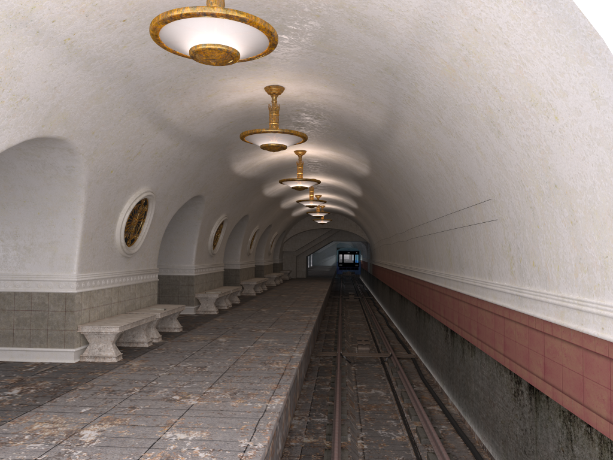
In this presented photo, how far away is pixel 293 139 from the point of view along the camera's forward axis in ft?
25.2

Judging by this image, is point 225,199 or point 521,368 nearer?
point 521,368

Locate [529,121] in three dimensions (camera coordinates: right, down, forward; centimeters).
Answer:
(176, -86, 418)

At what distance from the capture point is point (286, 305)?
628 inches

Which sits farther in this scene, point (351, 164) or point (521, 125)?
point (351, 164)

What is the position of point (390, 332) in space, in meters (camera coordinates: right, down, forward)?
(2.79, 3.39, 17.62)

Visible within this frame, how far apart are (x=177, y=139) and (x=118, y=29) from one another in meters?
3.53

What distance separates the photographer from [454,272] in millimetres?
8736

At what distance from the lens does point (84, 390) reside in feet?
19.5

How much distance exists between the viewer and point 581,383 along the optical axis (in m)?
4.10

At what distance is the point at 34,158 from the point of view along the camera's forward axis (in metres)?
6.78

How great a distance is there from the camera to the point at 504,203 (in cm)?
557

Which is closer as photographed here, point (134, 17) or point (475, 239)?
point (134, 17)

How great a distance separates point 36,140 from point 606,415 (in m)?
6.31

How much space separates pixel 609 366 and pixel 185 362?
547cm

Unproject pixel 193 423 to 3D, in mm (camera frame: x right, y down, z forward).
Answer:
(-1024, 1758, 4818)

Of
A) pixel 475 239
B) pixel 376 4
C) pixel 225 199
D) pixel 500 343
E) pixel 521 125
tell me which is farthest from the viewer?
pixel 225 199

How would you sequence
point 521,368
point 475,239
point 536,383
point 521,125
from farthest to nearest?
point 475,239 → point 521,368 → point 536,383 → point 521,125

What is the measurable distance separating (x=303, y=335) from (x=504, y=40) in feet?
23.9

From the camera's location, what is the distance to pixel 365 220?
82.0ft

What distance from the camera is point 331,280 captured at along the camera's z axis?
104 ft

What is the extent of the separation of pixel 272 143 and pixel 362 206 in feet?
43.6

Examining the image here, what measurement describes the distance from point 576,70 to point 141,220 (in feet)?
25.4
